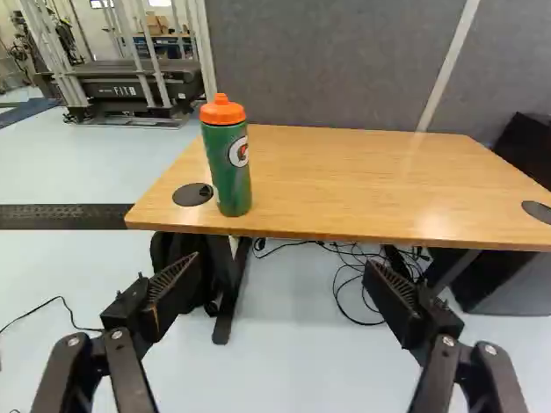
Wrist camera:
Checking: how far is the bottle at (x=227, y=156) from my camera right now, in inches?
13.1 inches or so.
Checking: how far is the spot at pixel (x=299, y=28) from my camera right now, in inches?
26.3 inches or so.
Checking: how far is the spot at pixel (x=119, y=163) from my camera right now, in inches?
80.2 inches or so.
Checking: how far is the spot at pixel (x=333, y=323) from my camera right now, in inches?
32.8 inches or so.
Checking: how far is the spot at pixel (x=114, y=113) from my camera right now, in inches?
117.4 inches or so.
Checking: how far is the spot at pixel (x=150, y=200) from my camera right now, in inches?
17.6 inches or so.
